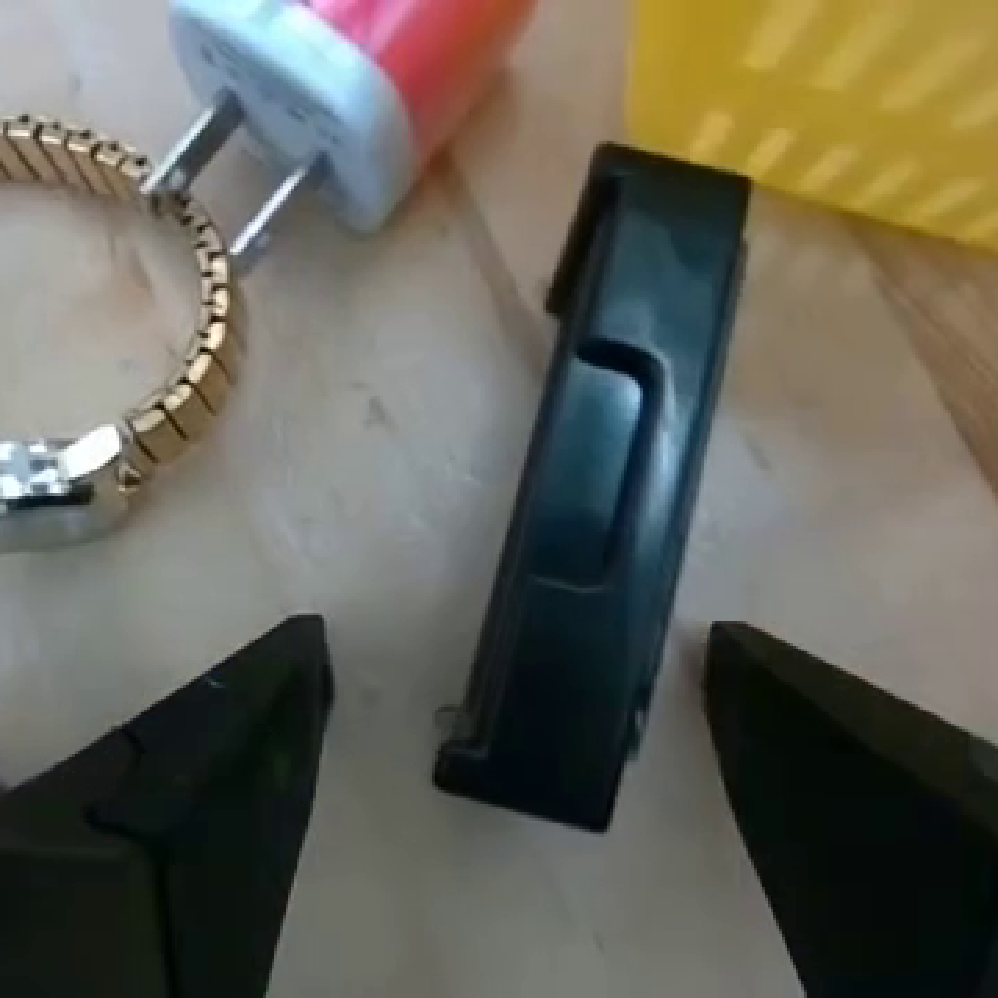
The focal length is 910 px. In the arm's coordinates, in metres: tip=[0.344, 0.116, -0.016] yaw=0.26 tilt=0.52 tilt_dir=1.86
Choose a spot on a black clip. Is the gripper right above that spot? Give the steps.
Black clip: pixel (591, 486)
Going straight down, the gripper lands at: (519, 659)
Offset right in the image ~ 0.004 m
Offset up in the image ~ 0.015 m
Image right, in the arm's axes = (cos(yaw), sin(yaw)) = (cos(0.26), sin(0.26)) = (0.966, 0.257)
Image up, in the arm's axes = (-sin(yaw), cos(yaw)) = (-0.257, 0.966)
Move = offset right * image right + offset up * image up = 0.004 * (0.966, 0.257) + 0.015 * (-0.257, 0.966) = (0.000, 0.016) m
Target = tip + move = (0.344, 0.116) + (0.000, 0.016) = (0.344, 0.132) m
Distance to move = sqrt(0.000**2 + 0.016**2) = 0.016 m
Lined up (within 0.02 m)? 0.016 < 0.02, so yes
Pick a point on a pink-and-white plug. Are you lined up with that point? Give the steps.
Pink-and-white plug: pixel (347, 81)
Going straight down, the gripper lands at: (519, 659)
Offset right in the image ~ -0.019 m
Offset up in the image ~ 0.057 m
Image right, in the arm's axes = (cos(yaw), sin(yaw)) = (cos(0.26), sin(0.26)) = (0.966, 0.257)
Image up, in the arm's axes = (-sin(yaw), cos(yaw)) = (-0.257, 0.966)
Move = offset right * image right + offset up * image up = -0.019 * (0.966, 0.257) + 0.057 * (-0.257, 0.966) = (-0.033, 0.050) m
Target = tip + move = (0.344, 0.116) + (-0.033, 0.050) = (0.311, 0.166) m
Distance to move = sqrt((-0.033)**2 + 0.050**2) = 0.060 m
Lined up (within 0.02 m)? 0.060 >= 0.02, so no
